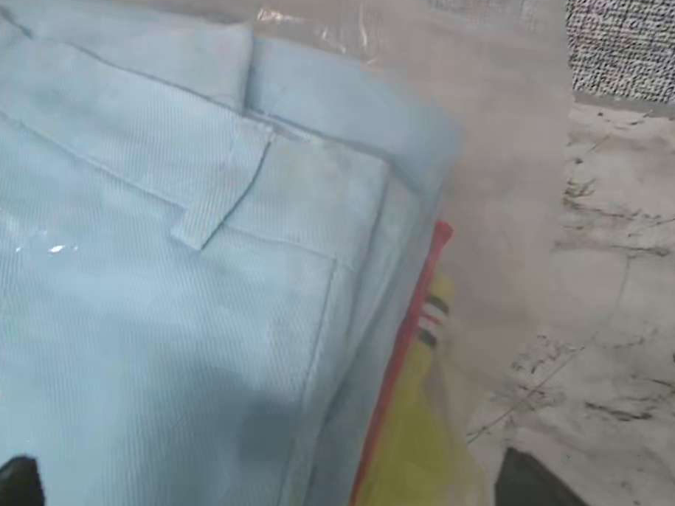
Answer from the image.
The actual distance between the spot at x=170, y=146 and the spot at x=212, y=213 is close to 3.1 centimetres.
Between the spot at x=590, y=141 and the spot at x=592, y=128, the distance is 1.4 centimetres.
Measured from the camera, the closer of the spot at x=73, y=40 and the spot at x=657, y=217 is the spot at x=73, y=40.
